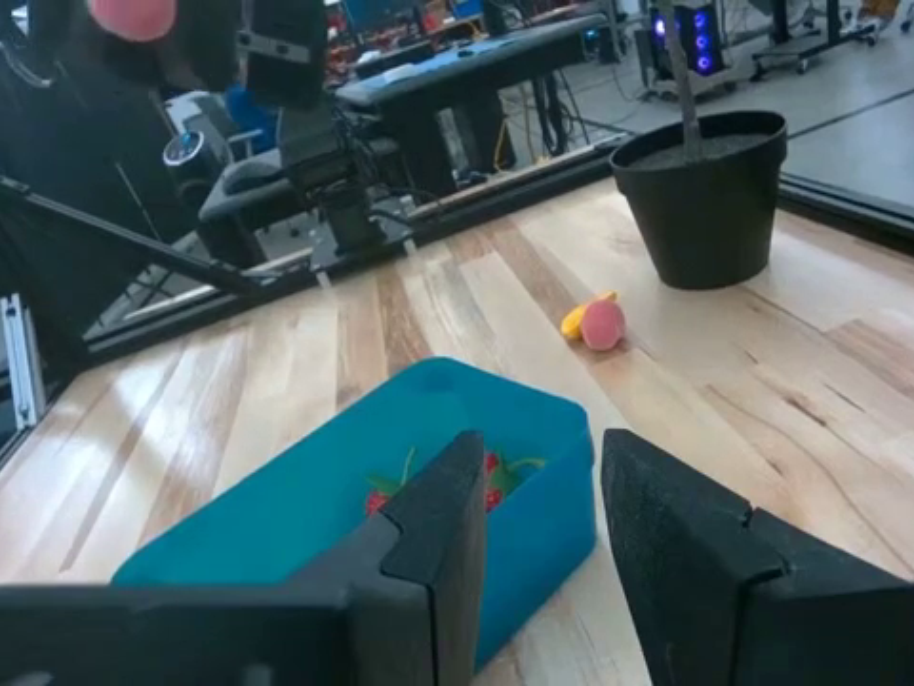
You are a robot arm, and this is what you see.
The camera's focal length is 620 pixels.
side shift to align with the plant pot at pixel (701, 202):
right by 132 mm
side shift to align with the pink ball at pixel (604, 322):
right by 69 mm
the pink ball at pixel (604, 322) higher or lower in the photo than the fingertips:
higher
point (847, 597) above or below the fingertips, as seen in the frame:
below
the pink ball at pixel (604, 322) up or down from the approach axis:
down
